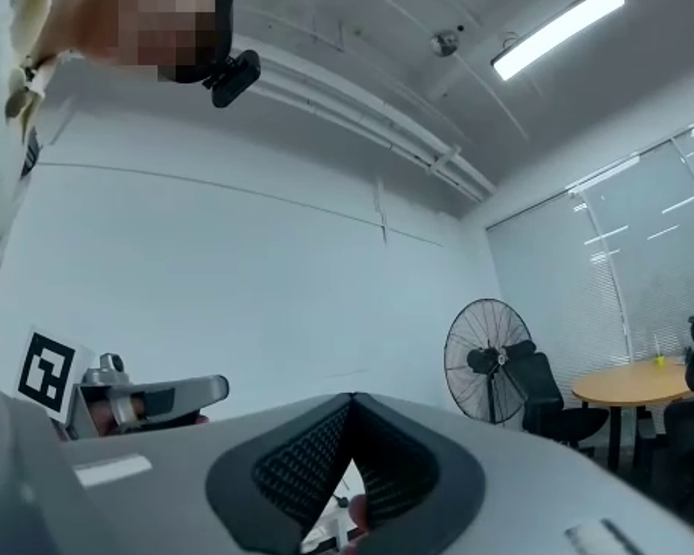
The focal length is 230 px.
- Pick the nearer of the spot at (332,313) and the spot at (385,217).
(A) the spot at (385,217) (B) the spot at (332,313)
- B
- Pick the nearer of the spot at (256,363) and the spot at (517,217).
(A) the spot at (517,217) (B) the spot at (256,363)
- B
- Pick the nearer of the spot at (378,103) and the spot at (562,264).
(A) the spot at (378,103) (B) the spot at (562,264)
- A
